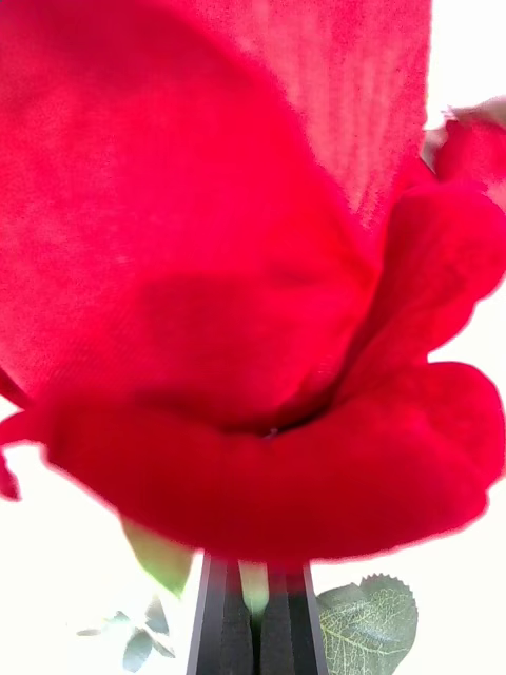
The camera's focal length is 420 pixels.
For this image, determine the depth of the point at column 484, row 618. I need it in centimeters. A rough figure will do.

around 40 centimeters

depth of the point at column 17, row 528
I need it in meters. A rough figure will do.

around 0.33 meters

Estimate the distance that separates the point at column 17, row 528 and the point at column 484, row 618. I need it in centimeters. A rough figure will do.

around 43 centimeters

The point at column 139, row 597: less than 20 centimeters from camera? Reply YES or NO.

NO

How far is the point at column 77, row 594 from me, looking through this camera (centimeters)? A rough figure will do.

around 35 centimeters

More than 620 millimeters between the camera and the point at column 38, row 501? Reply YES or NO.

NO

